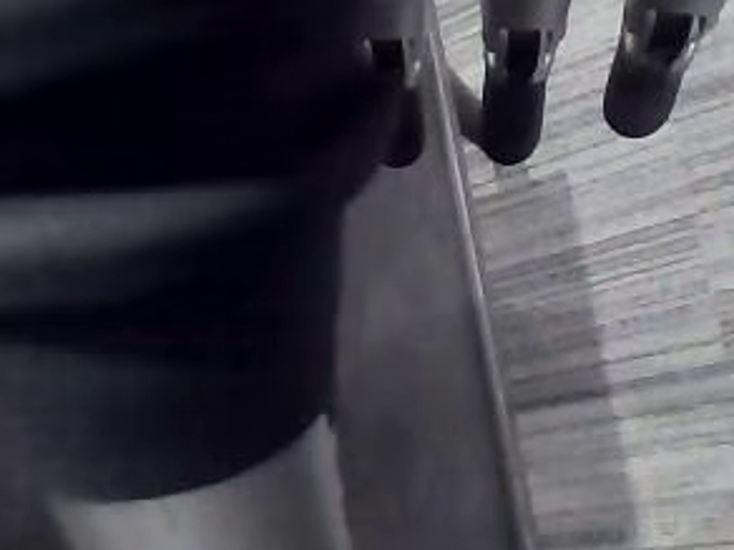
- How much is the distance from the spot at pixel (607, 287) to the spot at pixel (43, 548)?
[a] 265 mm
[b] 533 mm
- b
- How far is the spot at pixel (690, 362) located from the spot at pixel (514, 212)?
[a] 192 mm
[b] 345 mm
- a
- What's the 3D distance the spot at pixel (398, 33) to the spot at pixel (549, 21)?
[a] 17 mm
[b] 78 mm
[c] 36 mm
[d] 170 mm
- c
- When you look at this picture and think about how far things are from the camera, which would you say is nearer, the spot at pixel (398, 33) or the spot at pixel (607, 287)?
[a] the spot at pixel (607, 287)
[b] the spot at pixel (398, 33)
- b
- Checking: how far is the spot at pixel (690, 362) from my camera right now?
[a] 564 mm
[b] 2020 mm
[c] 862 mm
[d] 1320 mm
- a
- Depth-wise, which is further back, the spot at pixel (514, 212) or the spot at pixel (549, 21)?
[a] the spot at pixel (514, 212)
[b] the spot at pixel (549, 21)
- a
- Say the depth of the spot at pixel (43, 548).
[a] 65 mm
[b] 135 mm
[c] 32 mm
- b
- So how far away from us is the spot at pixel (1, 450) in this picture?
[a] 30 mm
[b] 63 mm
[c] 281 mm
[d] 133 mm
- d
